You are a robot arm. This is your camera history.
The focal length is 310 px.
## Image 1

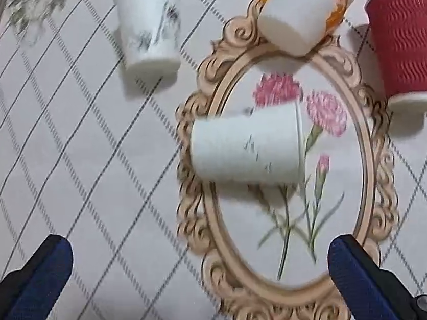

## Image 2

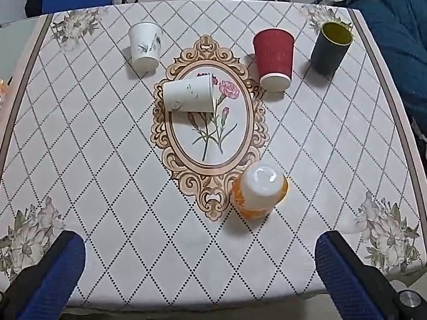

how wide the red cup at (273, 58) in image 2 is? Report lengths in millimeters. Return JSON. {"estimate_mm": 74}
